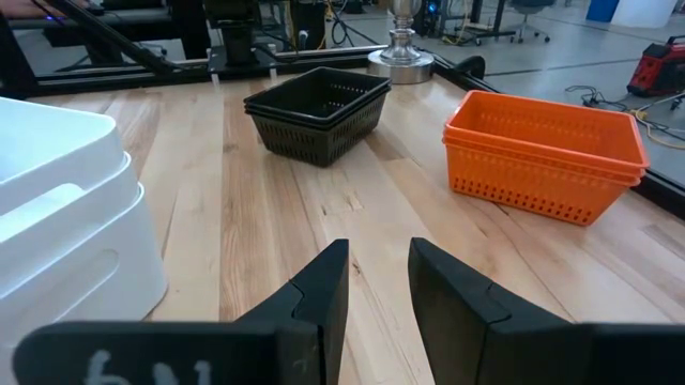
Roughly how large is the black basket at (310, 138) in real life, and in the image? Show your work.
Actual size: about 16.5 cm
Edges: (263, 142), (390, 88)
Size in pixels = sqrt((390 - 263)^2 + (142 - 88)^2) = 138 px
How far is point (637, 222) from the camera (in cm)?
31.2
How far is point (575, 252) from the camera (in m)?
0.28
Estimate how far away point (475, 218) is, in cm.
31.7
